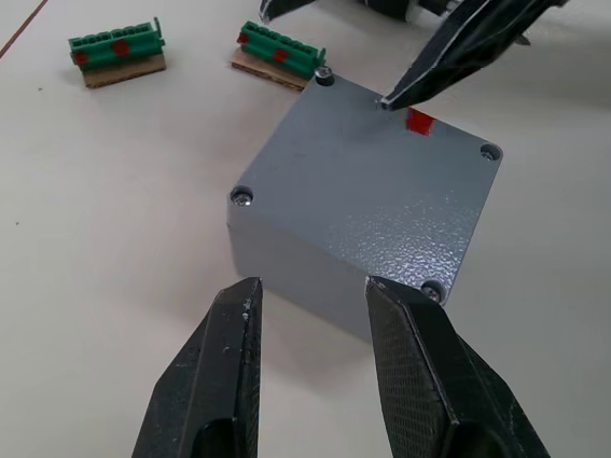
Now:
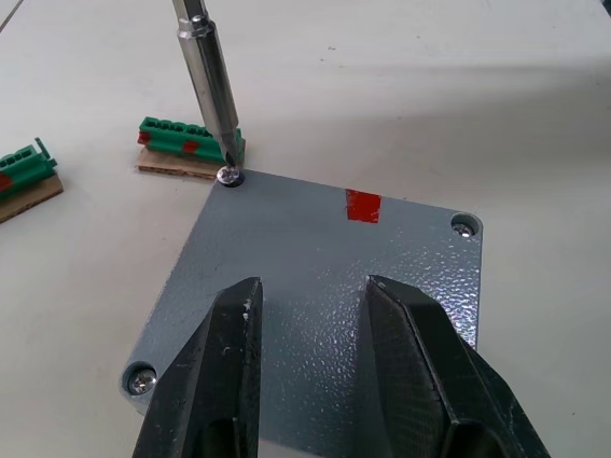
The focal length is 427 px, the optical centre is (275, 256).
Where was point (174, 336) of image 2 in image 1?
[270, 176]
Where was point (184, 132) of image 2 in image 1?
[278, 41]
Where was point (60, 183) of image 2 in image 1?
[164, 62]
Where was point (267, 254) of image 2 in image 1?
[343, 140]
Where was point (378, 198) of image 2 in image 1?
[431, 120]
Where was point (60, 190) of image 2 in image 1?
[164, 67]
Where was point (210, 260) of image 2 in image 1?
[302, 133]
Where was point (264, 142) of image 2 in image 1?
[340, 67]
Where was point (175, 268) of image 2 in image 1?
[276, 133]
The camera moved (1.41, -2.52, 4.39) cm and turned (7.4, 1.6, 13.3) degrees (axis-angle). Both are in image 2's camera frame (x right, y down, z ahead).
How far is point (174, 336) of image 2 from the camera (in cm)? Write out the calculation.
In image 1: (270, 176)
Lens distortion: small
Corrected for the turn = (270, 176) rotated by (-7.4, -1.6, -13.3) degrees = (247, 236)
Parallax in y = 236 - 336 = -100 px
Pixels from centre = 236 - 256 = -20 px
Depth = (focal length × move down - pixels from centre × move ahead) / parallax = (427 × (-2.52) - (-20) × 4.39) / (-100) = (-1076.04 - (-87.8)) / (-100) = -988.24 / (-100) = 9.9 cm
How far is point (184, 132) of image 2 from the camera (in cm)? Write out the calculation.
In image 1: (278, 41)
Lens distortion: small
Corrected for the turn = (278, 41) rotated by (-7.4, -1.6, -13.3) degrees = (225, 112)
Parallax in x = 225 - 184 = 41 px
Pixels from centre = 225 - 275 = -50 px
Depth = (focal length × move right - pixels from centre × move ahead) / parallax = (427 × 1.41 - (-50) × 4.39) / 41 = (602.07 - (-219.5)) / 41 = 821.57 / 41 = 20.0 cm
